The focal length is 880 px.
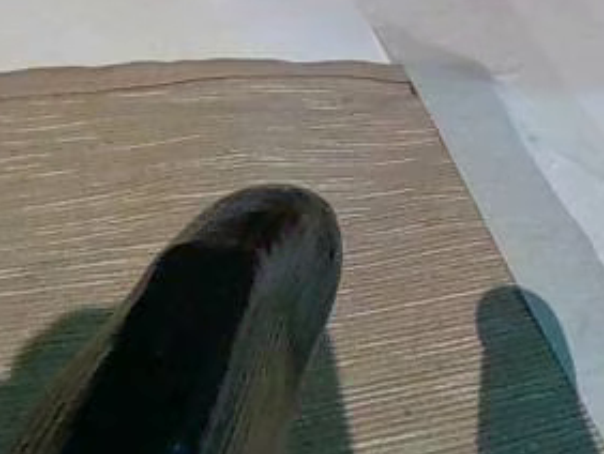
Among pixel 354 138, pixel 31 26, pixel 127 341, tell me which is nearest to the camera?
pixel 127 341

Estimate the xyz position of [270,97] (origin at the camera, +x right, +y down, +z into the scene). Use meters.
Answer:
(-0.007, -0.030, 0.202)

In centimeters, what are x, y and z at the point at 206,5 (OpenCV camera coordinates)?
(-2.5, -5.9, 23.5)

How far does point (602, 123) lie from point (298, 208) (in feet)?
0.437

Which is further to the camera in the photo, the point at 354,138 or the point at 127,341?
the point at 354,138

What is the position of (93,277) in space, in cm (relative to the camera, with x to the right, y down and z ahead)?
(-3.6, 0.9, 16.3)

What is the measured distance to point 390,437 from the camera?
5.63 inches

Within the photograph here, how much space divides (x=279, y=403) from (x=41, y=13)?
165mm

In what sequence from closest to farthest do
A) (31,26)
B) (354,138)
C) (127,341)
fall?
(127,341) → (354,138) → (31,26)

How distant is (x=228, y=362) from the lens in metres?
0.070

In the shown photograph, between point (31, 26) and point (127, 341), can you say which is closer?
point (127, 341)

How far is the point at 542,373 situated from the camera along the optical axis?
154 millimetres

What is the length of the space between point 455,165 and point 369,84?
0.033m

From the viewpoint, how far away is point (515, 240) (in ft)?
0.580

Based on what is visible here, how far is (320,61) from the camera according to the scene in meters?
0.219

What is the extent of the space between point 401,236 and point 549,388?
0.140 ft

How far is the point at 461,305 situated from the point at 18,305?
0.078 meters

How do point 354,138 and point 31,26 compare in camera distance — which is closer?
point 354,138

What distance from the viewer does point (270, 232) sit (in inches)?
3.65

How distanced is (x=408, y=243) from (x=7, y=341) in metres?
0.073

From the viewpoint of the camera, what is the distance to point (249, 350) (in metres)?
0.075

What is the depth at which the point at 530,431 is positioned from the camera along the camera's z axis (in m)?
0.145

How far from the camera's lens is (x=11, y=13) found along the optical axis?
0.224m
